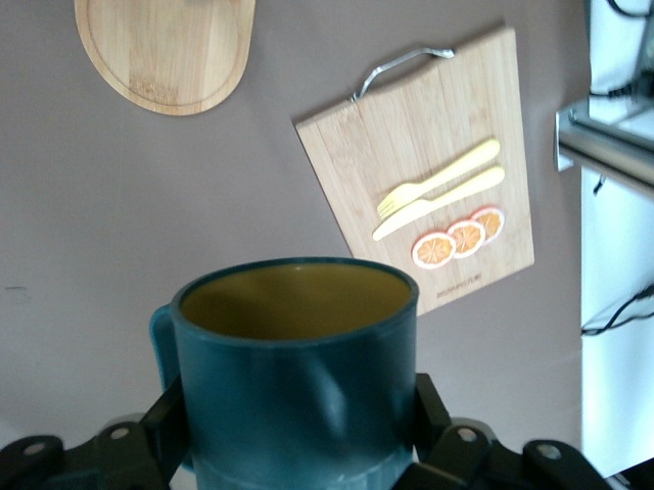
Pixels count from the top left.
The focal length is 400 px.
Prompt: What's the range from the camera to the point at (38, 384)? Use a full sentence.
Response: The point at (38, 384) sits 51.3 cm from the camera.

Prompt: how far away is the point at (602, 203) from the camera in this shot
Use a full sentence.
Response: The depth of the point at (602, 203) is 57.3 cm.

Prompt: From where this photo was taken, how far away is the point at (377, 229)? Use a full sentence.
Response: The distance from the camera to the point at (377, 229) is 48.0 cm.

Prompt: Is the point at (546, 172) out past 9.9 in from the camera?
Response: Yes

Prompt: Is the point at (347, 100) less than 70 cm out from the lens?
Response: Yes

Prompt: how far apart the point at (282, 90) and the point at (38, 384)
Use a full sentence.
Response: As the crow flies, the point at (282, 90) to the point at (38, 384) is 48.8 cm.

